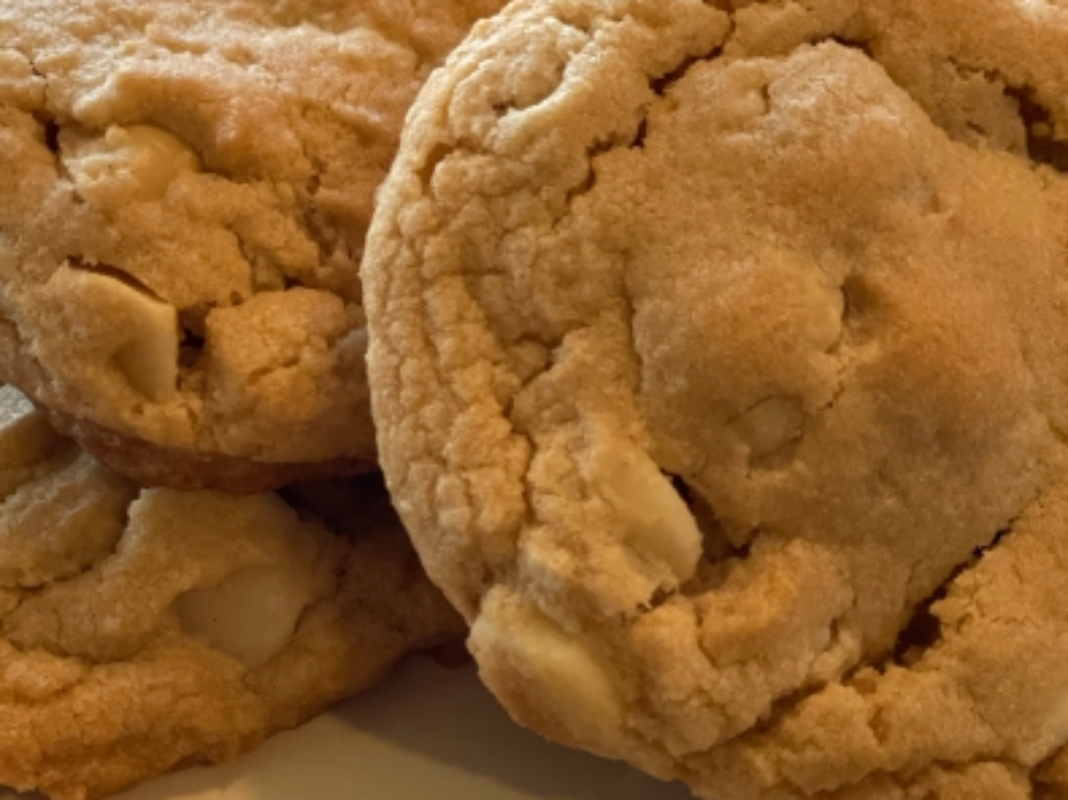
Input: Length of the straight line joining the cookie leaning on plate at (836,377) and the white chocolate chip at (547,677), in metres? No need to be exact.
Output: ~0.03 metres.
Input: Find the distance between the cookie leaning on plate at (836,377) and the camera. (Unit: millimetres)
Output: ~183 millimetres.
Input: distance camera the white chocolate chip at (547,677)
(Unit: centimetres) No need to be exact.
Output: ~18 centimetres.
